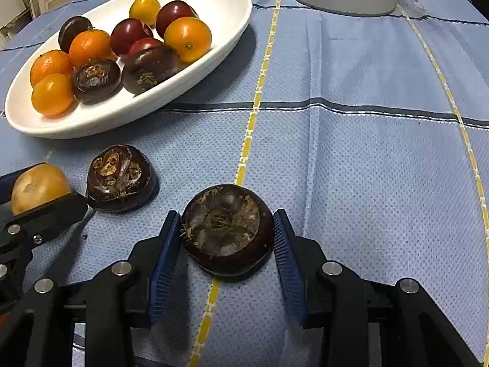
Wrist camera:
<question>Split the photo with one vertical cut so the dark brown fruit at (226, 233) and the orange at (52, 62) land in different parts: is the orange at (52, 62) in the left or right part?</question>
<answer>left</answer>
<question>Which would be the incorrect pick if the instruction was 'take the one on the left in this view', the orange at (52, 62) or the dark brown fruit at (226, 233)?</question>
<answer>the dark brown fruit</answer>
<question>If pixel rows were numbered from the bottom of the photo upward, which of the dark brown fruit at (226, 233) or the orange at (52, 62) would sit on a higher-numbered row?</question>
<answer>the orange</answer>
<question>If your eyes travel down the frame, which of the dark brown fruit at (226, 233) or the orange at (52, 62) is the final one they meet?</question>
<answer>the dark brown fruit</answer>
